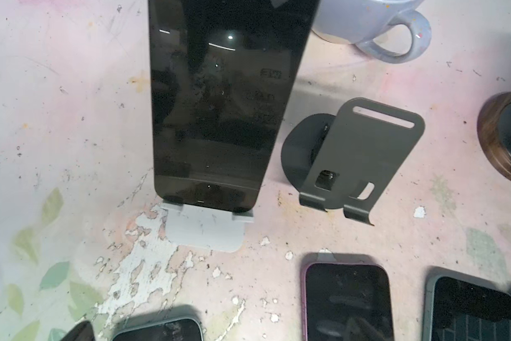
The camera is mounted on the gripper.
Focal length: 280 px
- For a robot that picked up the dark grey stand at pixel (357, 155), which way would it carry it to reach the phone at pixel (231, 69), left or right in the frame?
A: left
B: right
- A
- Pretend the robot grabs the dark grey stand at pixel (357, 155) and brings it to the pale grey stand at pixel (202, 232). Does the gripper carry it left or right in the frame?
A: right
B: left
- B
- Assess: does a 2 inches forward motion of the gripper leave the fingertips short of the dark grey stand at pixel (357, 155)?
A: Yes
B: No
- A
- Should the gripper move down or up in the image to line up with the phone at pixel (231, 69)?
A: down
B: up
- B
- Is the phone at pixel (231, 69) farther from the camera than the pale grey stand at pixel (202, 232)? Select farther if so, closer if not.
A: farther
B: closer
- B
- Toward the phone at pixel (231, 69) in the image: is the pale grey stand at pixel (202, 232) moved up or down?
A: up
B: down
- A
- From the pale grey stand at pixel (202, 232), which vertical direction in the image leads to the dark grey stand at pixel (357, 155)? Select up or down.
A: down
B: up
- B
